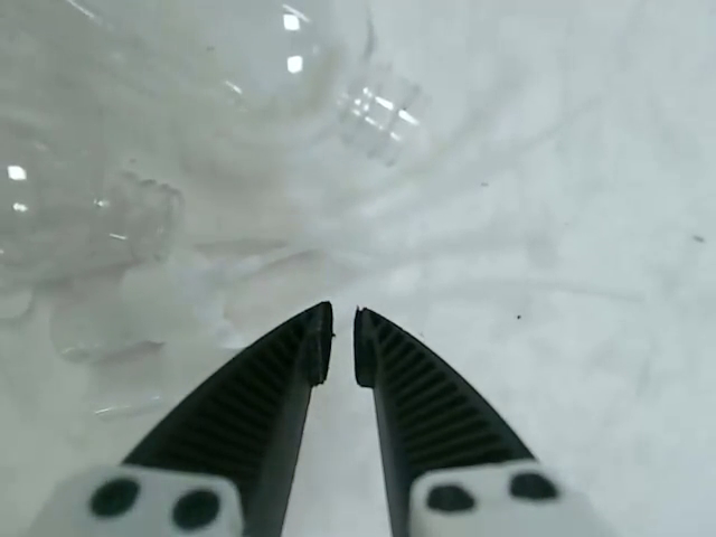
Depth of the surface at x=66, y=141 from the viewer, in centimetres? 13.8 cm
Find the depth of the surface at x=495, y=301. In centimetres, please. 14.8 cm
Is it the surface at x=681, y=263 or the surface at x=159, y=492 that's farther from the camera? the surface at x=681, y=263
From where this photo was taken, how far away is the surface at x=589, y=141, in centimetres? 13.4 cm
